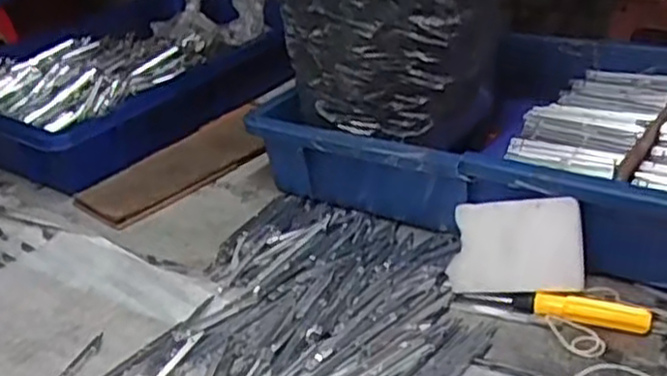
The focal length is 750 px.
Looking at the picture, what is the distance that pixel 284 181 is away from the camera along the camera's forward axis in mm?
659

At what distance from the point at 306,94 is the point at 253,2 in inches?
10.07

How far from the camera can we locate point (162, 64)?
0.773 meters

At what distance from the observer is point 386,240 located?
1.885 ft

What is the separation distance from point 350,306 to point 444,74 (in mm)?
209

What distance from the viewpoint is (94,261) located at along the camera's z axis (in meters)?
0.580

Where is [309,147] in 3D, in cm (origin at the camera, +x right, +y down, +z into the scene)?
(-1.9, -3.2, 59.3)

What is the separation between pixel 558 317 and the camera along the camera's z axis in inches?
18.68

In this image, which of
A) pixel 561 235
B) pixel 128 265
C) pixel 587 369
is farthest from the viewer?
pixel 128 265

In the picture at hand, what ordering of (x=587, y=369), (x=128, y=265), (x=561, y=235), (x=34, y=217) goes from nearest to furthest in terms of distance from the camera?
(x=587, y=369)
(x=561, y=235)
(x=128, y=265)
(x=34, y=217)

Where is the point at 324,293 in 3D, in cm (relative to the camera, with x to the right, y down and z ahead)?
(-0.6, 7.0, 50.0)

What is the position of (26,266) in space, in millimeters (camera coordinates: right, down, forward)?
(-241, 62, 582)

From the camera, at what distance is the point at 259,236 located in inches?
23.29

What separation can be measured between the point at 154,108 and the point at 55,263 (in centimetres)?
20.5

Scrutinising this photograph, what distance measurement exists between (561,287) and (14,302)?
384mm

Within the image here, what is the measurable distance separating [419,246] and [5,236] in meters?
0.350

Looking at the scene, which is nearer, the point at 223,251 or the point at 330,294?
the point at 330,294

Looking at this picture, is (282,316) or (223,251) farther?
(223,251)

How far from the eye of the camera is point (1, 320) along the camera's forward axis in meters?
0.523

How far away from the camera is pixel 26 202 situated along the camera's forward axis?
2.227 feet

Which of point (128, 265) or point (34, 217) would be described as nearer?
point (128, 265)

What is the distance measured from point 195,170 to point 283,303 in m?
0.257

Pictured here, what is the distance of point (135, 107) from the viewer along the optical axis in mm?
708
